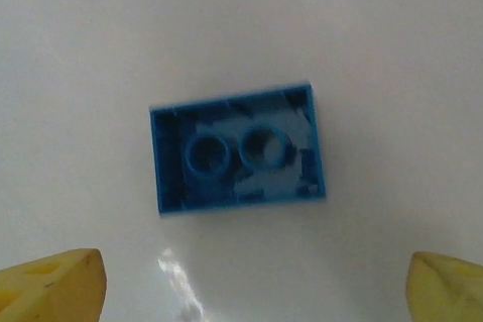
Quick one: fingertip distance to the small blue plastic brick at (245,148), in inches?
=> 1.3 in
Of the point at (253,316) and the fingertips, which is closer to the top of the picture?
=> the fingertips
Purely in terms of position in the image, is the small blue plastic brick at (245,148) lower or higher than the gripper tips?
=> higher
